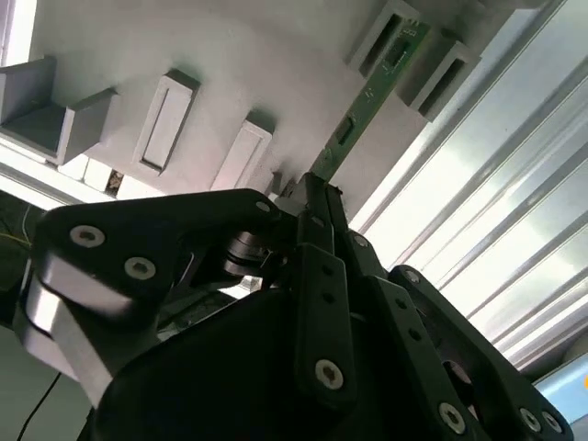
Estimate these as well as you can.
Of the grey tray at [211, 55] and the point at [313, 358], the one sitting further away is the grey tray at [211, 55].
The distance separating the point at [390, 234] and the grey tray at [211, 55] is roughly 159 millimetres.
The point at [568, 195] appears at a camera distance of 231 millimetres.
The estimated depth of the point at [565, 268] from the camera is 261 millimetres.
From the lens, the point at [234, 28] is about 183 millimetres away.
